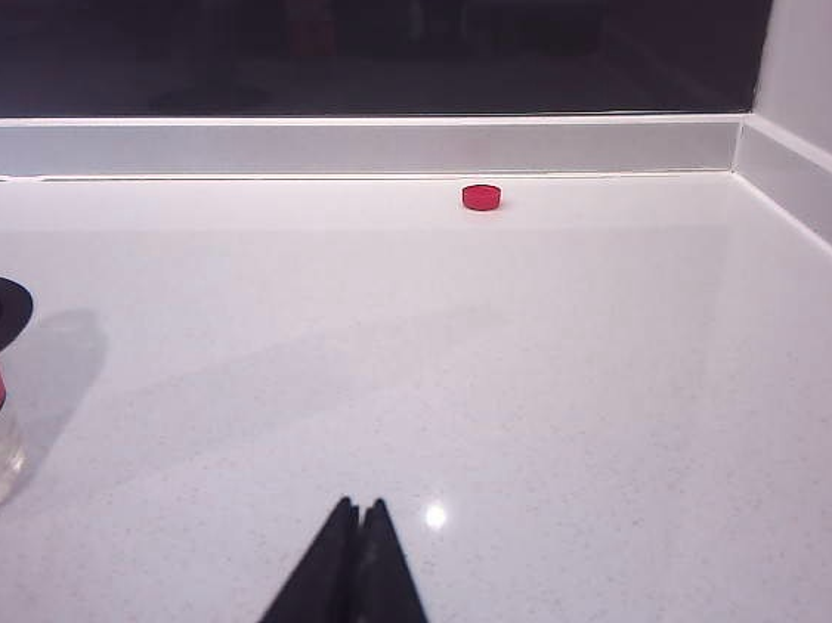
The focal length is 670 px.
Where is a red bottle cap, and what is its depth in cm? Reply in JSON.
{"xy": [481, 198], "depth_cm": 57.5}
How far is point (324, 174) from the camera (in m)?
0.65
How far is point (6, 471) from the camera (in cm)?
25.8
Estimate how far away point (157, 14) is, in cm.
60.6
